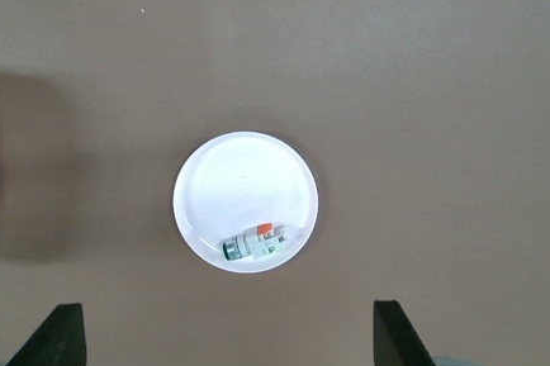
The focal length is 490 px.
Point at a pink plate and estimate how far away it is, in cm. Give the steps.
Pixel: (235, 174)
Opposite edges: (172, 202), (318, 202)
Span in pixels = 318 - 172 = 146 px
Actual span ~ 18.6 cm
Depth = focal length * actual span / span in pixels = 490 * 18.6 / 146 = 62.4 cm
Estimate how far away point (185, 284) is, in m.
0.659
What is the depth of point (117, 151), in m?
0.643
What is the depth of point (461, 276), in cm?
64.3
